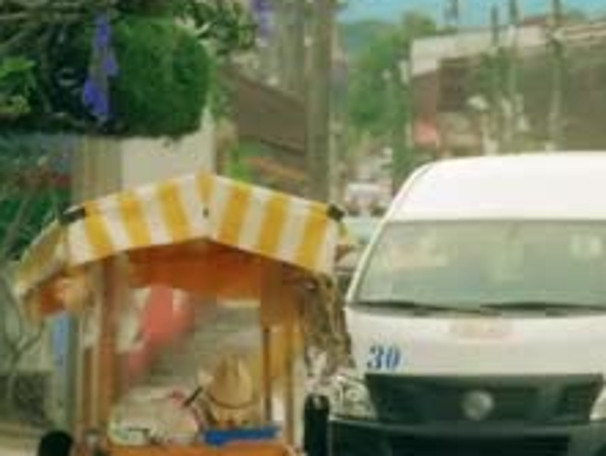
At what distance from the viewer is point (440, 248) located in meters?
21.9

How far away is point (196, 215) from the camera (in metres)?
14.7

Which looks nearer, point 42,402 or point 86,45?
point 86,45

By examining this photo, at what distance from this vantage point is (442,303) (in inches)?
845

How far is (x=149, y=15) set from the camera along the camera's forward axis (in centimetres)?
1915

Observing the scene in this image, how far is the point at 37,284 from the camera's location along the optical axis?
15162 mm

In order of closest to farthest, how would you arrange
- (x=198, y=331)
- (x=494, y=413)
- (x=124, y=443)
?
(x=124, y=443) < (x=494, y=413) < (x=198, y=331)

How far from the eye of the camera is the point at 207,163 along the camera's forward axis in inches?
2014

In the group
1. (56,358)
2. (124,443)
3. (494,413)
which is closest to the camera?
(124,443)

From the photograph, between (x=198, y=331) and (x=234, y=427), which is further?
(x=198, y=331)

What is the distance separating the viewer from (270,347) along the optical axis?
51.6ft

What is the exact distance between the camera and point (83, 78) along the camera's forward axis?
23346 mm

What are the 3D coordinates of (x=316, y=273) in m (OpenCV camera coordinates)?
(0.06, 0.19, 15.06)

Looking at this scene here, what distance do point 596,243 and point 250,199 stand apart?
7090 mm

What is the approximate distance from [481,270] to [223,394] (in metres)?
7.02

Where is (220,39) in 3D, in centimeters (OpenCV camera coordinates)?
(-45, -102, 1999)

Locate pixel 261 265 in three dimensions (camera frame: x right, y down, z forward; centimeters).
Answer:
(-17, 16, 1561)

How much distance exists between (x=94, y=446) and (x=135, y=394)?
1.64 meters

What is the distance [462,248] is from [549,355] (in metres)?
1.21

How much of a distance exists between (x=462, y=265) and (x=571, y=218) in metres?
0.72

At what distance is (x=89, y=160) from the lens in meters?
38.5

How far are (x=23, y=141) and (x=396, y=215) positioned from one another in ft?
33.7

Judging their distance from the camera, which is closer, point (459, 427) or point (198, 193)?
point (198, 193)
